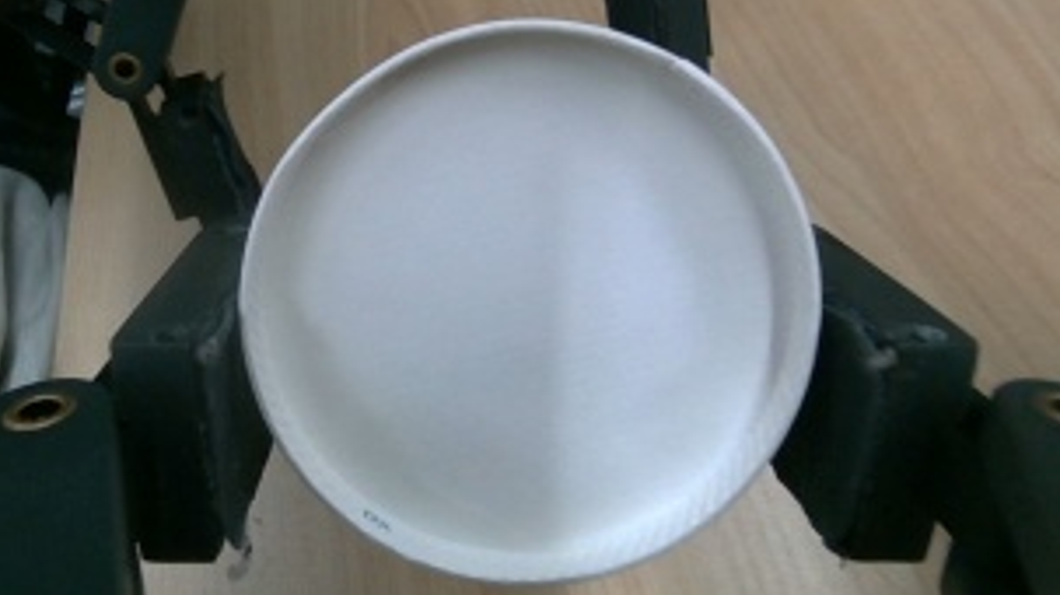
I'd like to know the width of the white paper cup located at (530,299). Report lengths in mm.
56 millimeters
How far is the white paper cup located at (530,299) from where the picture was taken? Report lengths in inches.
3.0 inches
